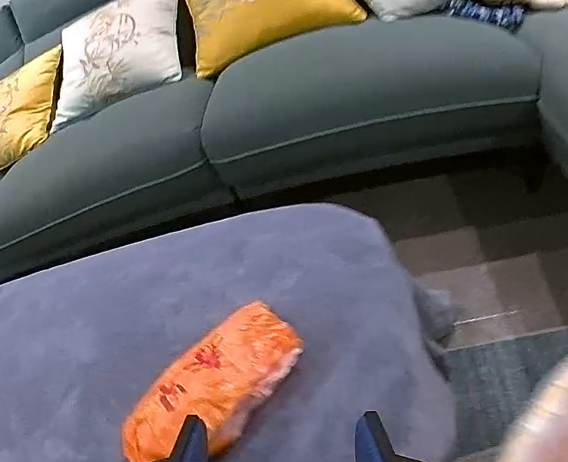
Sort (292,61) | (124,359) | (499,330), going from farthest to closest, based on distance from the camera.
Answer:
(292,61)
(499,330)
(124,359)

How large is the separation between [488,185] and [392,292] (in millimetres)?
856

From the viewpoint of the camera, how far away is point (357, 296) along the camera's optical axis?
1.036ft

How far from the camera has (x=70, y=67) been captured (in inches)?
44.19

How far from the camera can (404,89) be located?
0.771m

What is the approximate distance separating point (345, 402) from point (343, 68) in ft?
2.341

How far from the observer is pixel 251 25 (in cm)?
99.3

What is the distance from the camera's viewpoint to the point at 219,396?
242 millimetres

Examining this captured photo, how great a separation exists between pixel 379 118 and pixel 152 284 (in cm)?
56.5

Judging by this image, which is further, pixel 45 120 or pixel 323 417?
pixel 45 120

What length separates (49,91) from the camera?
1.186 metres

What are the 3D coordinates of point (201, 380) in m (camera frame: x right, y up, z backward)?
(-0.051, -0.091, -0.253)

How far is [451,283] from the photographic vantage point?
2.770 feet

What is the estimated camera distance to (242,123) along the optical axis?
83.4 centimetres

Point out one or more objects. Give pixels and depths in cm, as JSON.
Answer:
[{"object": "teal corner sofa", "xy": [348, 109], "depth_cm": 79.4}]

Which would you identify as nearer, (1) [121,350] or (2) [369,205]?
(1) [121,350]

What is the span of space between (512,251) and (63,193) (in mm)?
1010

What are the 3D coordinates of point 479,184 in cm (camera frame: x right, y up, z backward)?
(49.8, 13.8, -103.6)
